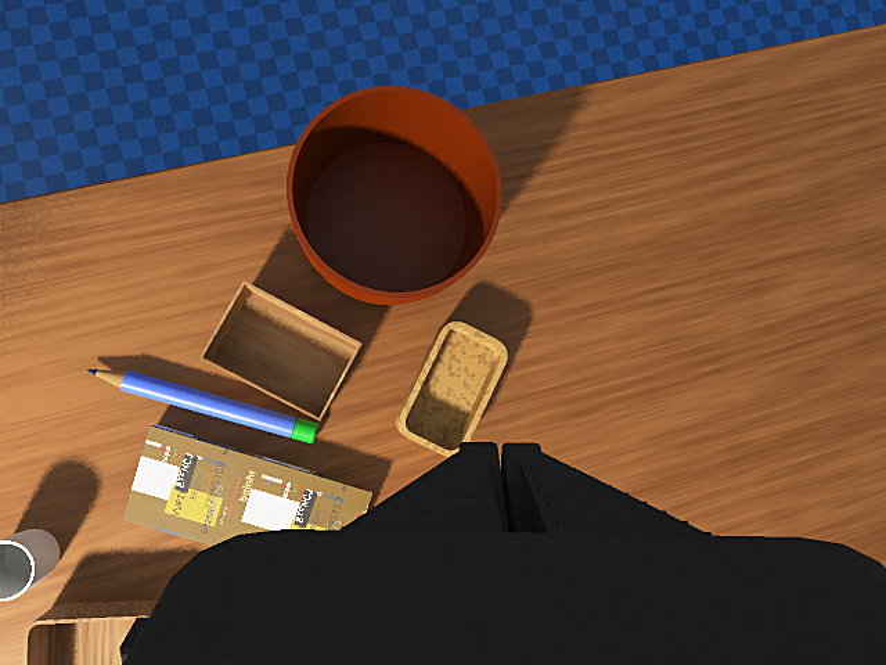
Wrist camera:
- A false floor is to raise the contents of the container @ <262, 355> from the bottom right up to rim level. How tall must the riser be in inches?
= 1.1
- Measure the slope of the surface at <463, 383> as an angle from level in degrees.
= 0
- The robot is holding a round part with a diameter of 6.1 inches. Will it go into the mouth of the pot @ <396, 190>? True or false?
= false
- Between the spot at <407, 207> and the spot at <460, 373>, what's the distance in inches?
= 4.3
